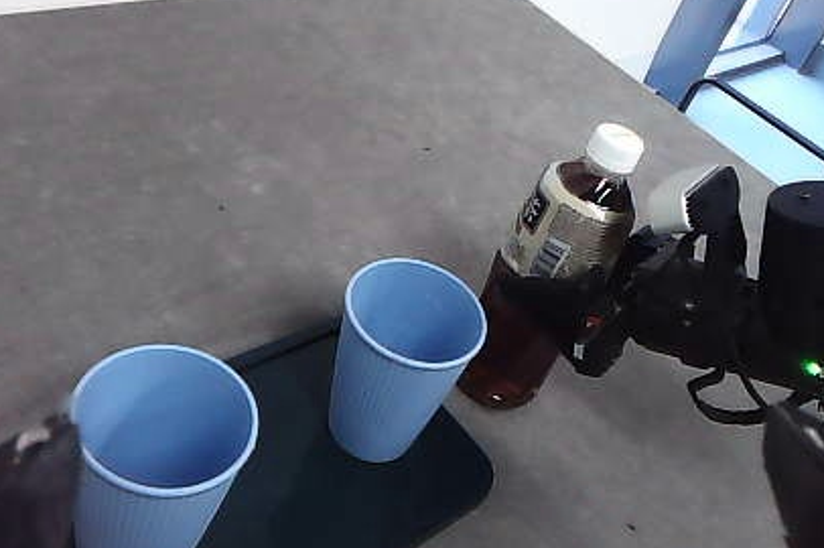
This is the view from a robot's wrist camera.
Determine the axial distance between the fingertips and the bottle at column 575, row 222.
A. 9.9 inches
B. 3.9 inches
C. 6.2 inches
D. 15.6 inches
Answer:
D.
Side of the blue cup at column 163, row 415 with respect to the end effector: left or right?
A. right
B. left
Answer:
B.
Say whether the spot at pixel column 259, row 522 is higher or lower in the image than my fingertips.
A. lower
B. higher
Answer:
A.
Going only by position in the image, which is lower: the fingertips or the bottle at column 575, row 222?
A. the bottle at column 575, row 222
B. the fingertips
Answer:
B.
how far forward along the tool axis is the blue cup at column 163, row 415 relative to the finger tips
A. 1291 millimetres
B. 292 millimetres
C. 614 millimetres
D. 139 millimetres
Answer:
B.
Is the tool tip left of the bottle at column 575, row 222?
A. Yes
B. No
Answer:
A.
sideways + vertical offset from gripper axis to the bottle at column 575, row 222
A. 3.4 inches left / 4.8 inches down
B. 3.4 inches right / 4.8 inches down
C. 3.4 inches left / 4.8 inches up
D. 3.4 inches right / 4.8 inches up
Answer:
B.
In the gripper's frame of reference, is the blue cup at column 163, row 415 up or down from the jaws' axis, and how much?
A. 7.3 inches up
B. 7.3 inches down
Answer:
B.
